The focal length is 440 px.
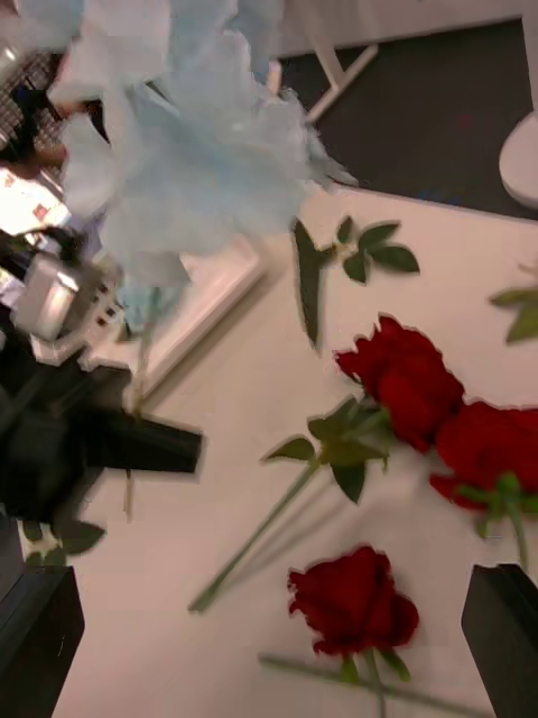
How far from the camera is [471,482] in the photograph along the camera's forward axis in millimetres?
306

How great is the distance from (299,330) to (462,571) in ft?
1.062

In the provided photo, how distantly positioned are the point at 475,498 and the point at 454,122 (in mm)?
1765

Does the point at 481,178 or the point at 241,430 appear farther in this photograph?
the point at 481,178

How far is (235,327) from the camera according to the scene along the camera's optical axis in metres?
0.637

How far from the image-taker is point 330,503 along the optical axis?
0.414 meters

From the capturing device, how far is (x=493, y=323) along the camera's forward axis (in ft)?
1.363

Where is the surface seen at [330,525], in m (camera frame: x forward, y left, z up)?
(0.402, -0.061, -0.151)

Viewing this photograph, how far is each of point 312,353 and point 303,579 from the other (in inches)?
10.54

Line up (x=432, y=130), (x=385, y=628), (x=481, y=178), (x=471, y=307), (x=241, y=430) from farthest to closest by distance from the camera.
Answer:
1. (x=432, y=130)
2. (x=481, y=178)
3. (x=241, y=430)
4. (x=471, y=307)
5. (x=385, y=628)

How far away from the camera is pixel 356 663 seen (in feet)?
1.085

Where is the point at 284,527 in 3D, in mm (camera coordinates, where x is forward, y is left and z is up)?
(427, -20, -162)

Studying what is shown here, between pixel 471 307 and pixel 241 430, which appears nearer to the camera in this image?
pixel 471 307

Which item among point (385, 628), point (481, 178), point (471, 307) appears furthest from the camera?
point (481, 178)

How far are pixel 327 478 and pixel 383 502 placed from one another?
0.062 m

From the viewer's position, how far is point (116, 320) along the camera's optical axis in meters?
0.830

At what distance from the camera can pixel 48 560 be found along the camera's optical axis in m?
0.589

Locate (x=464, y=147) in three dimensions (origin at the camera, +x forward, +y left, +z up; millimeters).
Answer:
(1550, -714, 757)

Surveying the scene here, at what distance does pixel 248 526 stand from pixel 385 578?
16.7 centimetres

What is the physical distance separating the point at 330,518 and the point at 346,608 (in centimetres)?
10.8

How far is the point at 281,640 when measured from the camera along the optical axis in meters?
0.372

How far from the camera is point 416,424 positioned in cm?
32.9
